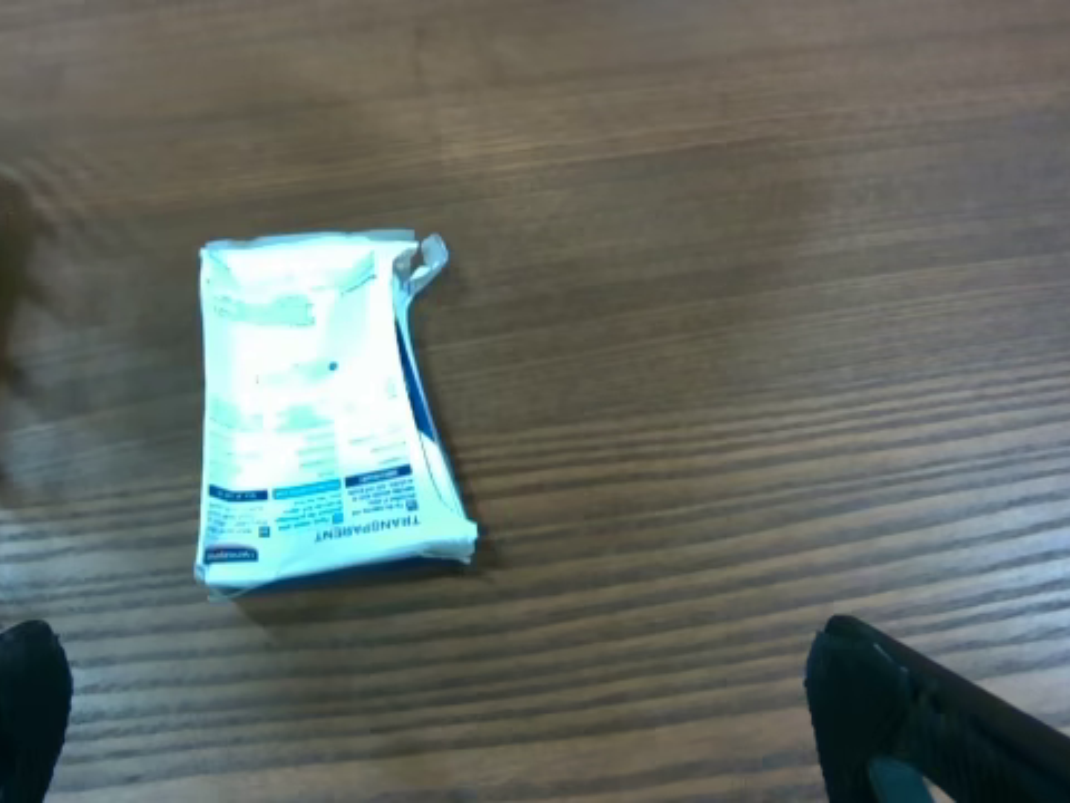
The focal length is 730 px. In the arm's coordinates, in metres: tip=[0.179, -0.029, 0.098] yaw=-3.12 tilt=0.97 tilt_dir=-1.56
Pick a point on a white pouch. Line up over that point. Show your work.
White pouch: pixel (331, 498)
Going straight down, the gripper lands at: (434, 738)
Offset right in the picture: about -0.030 m
Offset up in the picture: about 0.061 m
Picture right, in the arm's axes = (cos(yaw), sin(yaw)) = (cos(-3.12), sin(-3.12)) = (-1.000, -0.022)
Picture up, in the arm's axes = (-sin(yaw), cos(yaw)) = (0.022, -1.000)
Move = offset right * picture right + offset up * picture up = -0.030 * (-1.000, -0.022) + 0.061 * (0.022, -1.000) = (0.031, -0.060) m
Goal = tip + move = (0.179, -0.029) + (0.031, -0.060) = (0.210, -0.089) m
Distance to move = sqrt(0.031^2 + (-0.060)^2) = 0.068 m
Lined up before moving (within 0.02 m)? 0.068 >= 0.02, so no
